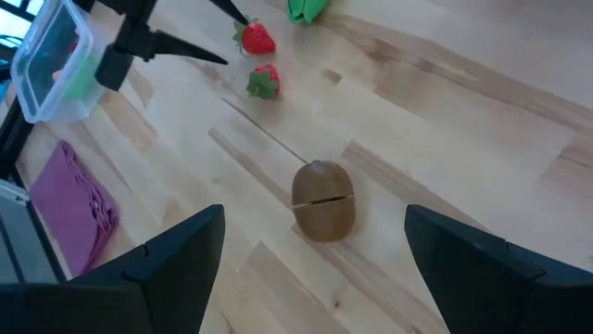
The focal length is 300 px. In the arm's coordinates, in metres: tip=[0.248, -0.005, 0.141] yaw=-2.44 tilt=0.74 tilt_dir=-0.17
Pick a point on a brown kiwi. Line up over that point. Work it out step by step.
Brown kiwi: at (321, 185)
Spot straight below the gripper: (405, 218)
Offset right in the image: about -0.052 m
Offset up in the image: about 0.025 m
Image right, in the arm's axes = (cos(yaw), sin(yaw)) = (cos(-2.44), sin(-2.44)) = (-0.764, -0.645)
Image up, in the arm's axes = (-sin(yaw), cos(yaw)) = (0.645, -0.764)
Move = offset right * image right + offset up * image up = -0.052 * (-0.764, -0.645) + 0.025 * (0.645, -0.764) = (0.056, 0.014) m
New position = tip + move = (0.248, -0.005) + (0.056, 0.014) = (0.304, 0.009) m
Length of the move = sqrt(0.056^2 + 0.014^2) = 0.058 m
Lined up already (within 0.02 m)? 0.058 >= 0.02, so no
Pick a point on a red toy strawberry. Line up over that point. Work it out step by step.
Red toy strawberry: at (264, 80)
Spot straight below the gripper: (405, 218)
Offset right in the image: about -0.117 m
Offset up in the image: about 0.131 m
Image right, in the arm's axes = (cos(yaw), sin(yaw)) = (cos(-2.44), sin(-2.44)) = (-0.764, -0.645)
Image up, in the arm's axes = (-sin(yaw), cos(yaw)) = (0.645, -0.764)
Move = offset right * image right + offset up * image up = -0.117 * (-0.764, -0.645) + 0.131 * (0.645, -0.764) = (0.174, -0.025) m
New position = tip + move = (0.248, -0.005) + (0.174, -0.025) = (0.422, -0.030) m
Length of the move = sqrt(0.174^2 + (-0.025)^2) = 0.176 m
Lined up already (within 0.02 m)? 0.176 >= 0.02, so no
